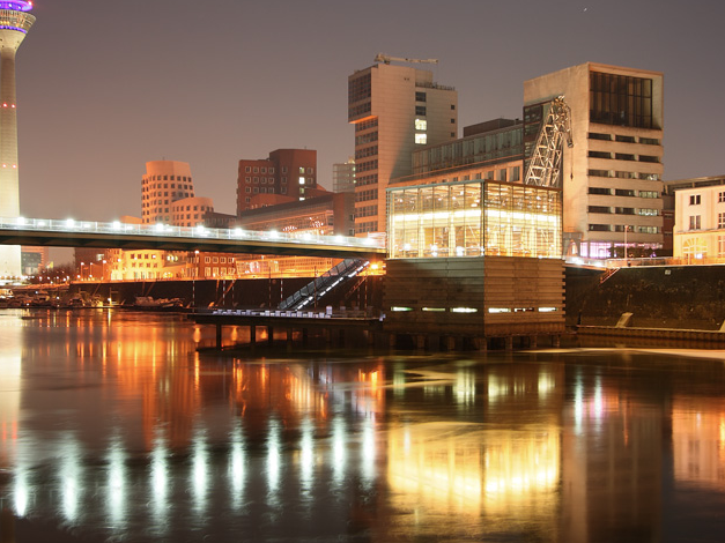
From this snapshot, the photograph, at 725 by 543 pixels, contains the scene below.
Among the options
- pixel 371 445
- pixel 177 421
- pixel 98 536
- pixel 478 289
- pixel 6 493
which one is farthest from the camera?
pixel 478 289

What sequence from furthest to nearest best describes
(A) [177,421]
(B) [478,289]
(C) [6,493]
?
(B) [478,289] > (A) [177,421] > (C) [6,493]

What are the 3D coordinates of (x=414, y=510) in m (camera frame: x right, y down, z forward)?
(1.17, 5.37, 19.19)

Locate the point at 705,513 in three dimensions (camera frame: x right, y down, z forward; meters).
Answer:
(7.62, 5.37, 18.94)

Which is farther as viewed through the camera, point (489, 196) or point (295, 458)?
point (489, 196)

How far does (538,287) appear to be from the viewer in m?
65.3

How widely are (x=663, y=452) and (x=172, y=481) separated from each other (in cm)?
1434

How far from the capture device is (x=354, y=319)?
7018cm

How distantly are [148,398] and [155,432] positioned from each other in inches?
391

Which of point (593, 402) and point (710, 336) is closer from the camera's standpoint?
point (593, 402)

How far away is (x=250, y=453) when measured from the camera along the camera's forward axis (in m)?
26.0

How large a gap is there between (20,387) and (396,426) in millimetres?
24337

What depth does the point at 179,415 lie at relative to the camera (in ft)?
112

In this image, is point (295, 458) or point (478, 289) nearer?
point (295, 458)

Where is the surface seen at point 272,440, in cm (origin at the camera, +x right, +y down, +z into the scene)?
(-298, 559, 2805)

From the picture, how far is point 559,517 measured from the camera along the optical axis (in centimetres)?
1862

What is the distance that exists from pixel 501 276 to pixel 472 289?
2.44 metres

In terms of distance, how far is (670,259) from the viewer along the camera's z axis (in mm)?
75439

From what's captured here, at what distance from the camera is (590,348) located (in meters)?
66.1

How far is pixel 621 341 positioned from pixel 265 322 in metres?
31.1

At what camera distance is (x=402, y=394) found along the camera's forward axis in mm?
38780

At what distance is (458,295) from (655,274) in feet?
72.1

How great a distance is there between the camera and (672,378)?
43.8 meters
